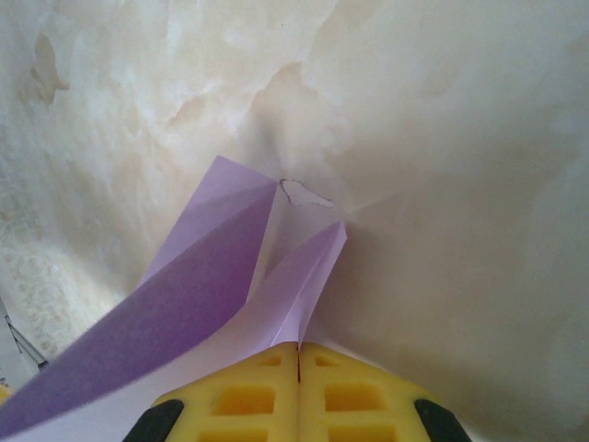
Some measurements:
**Is the point at (154, 122) at a shallower depth than the point at (537, 277)? Reply YES or NO.**
NO

**Next, the distance between the point at (190, 412) and the point at (537, 277). Use centimetres.**
About 6.4 cm.

**Give me the depth of the point at (333, 375). Use centimetres.**
Maybe 7.3 cm.

**At what distance from the camera does the point at (342, 82) appear? Use centimetres.**
About 7.5 cm from the camera.

**Tell me if the point at (190, 412) is nearer to the camera than 10 cm. Reply YES or NO.**
YES

**Tell me the distance between the point at (539, 104) and the point at (333, 375). Use centimetres.**
About 6.0 cm, straight-line.

**What's the distance to the point at (539, 104) from the camera position? Use centimetres.**
I'd estimate 5.5 cm.

